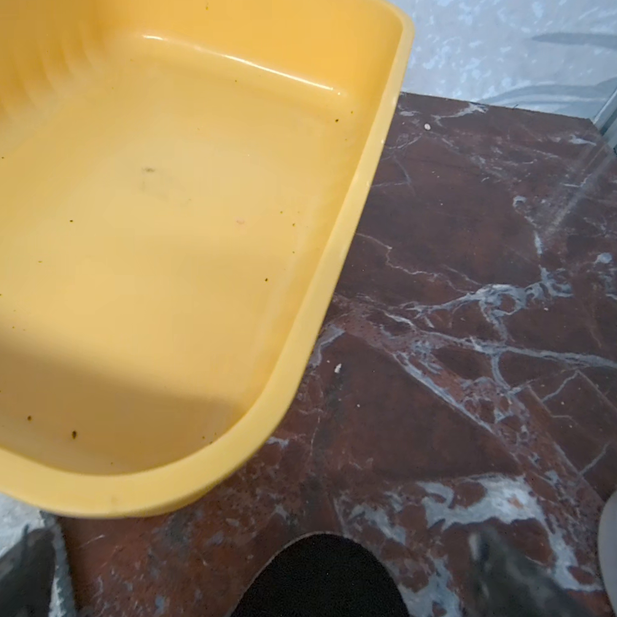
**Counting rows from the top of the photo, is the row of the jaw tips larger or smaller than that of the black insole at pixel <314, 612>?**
The row number is smaller for the jaw tips.

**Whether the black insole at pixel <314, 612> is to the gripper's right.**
yep

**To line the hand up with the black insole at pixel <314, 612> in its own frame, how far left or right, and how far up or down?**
You'd move 0.018 m to the right and 0.060 m down.

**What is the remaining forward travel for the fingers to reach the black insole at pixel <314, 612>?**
About 0.021 m, forward only.

